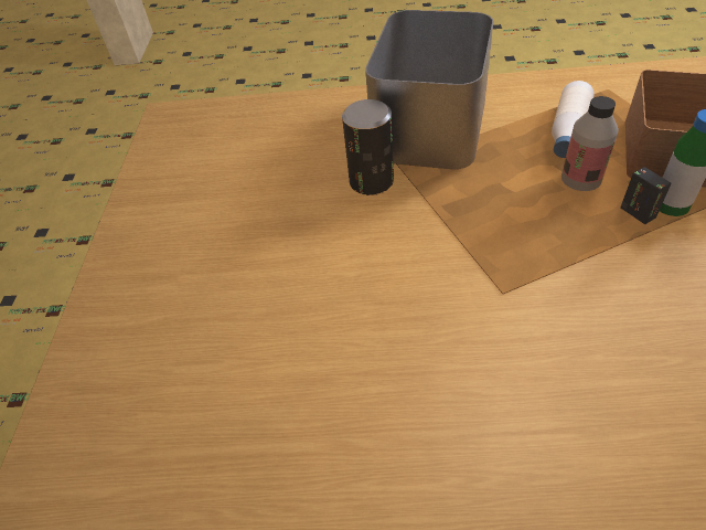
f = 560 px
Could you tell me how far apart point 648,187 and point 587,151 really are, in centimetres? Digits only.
8.7
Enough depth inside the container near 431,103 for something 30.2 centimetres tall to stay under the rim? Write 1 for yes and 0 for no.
0
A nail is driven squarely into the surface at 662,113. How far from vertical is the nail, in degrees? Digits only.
90
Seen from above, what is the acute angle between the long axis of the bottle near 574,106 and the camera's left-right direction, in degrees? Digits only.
68
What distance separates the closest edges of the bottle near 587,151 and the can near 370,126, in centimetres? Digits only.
23.9
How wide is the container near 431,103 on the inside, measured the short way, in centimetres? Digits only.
15.7
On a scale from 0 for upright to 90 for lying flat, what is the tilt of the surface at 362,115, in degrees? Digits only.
90
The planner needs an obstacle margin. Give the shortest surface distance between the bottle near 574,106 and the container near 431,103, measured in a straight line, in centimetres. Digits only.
10.6
